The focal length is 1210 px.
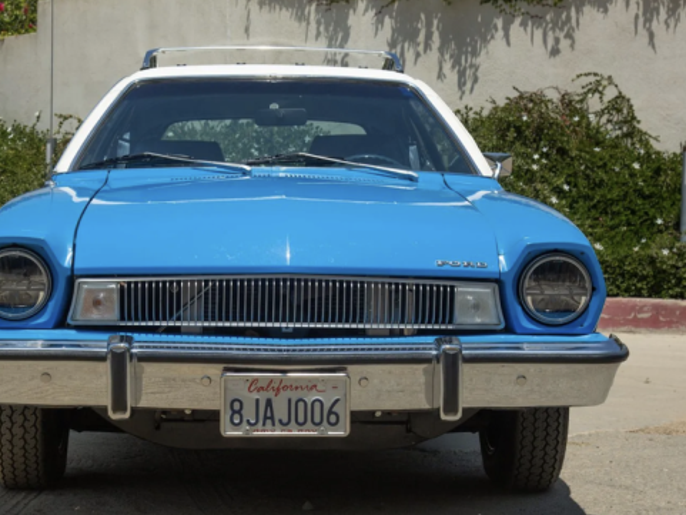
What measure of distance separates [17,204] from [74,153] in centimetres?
95

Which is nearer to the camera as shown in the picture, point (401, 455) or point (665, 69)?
point (401, 455)

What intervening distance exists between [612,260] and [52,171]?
5.46 m

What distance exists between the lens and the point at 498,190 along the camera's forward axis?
4616 mm

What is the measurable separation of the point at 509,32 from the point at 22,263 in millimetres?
8952

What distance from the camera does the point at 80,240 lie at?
358 centimetres

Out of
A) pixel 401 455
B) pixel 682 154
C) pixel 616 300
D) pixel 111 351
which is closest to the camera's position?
pixel 111 351

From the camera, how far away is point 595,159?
10.8m

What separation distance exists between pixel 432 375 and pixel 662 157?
26.8ft

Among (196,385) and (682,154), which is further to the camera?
(682,154)

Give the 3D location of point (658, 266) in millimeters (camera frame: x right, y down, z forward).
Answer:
(2316, 62, 9098)

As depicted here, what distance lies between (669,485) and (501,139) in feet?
23.2

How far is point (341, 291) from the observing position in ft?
11.8

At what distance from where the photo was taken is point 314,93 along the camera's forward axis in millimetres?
5177

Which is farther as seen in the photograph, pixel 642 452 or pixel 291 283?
pixel 642 452

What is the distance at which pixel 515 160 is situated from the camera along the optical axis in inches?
427

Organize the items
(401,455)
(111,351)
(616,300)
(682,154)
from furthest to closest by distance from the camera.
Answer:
(682,154), (616,300), (401,455), (111,351)

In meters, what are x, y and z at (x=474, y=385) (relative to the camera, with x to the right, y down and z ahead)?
(0.37, 0.37, 3.50)

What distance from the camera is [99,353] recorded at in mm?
3387

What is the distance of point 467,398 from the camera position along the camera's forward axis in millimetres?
3499

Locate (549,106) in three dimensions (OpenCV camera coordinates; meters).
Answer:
(1.93, -1.42, 11.48)

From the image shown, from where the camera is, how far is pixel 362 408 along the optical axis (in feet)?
11.3

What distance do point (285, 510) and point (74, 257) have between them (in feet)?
3.73
